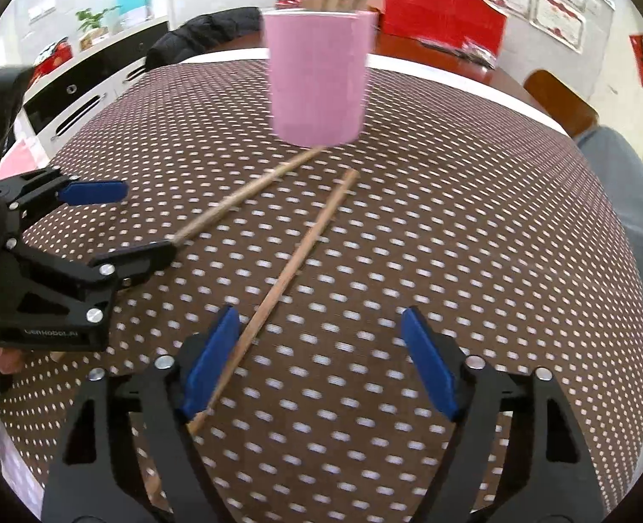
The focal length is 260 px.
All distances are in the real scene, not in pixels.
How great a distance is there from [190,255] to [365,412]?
12.5 cm

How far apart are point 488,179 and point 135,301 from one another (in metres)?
0.274

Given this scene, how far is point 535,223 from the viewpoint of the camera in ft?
0.523

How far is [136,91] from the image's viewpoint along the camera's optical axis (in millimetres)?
303

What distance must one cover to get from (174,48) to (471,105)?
694 millimetres

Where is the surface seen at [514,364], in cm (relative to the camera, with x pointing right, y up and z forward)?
(10.6, -5.9, 10.8)

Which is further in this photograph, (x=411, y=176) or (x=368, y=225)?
(x=411, y=176)

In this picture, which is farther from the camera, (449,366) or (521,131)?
(521,131)

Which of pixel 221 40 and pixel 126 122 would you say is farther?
pixel 221 40

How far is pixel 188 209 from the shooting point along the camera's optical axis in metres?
0.160

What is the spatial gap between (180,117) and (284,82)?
0.510ft

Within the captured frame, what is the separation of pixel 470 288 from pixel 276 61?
0.197 m

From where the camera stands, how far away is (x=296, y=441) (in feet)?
0.308

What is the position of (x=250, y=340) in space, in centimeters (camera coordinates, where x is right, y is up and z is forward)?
(-3.3, -3.8, 11.7)

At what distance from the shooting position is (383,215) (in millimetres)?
159

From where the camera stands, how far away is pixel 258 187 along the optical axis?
0.170m

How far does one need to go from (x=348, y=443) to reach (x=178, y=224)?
0.522 ft

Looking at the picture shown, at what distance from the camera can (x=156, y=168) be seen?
0.184m

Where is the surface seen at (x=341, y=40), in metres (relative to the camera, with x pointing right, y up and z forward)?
(0.013, 0.140, 0.124)

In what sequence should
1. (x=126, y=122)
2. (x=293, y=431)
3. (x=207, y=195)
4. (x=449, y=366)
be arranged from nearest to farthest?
(x=449, y=366) < (x=293, y=431) < (x=207, y=195) < (x=126, y=122)

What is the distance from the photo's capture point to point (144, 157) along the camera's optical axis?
0.640 ft

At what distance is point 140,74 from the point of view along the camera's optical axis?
2.540 ft

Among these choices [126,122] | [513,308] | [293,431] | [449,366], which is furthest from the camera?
[126,122]
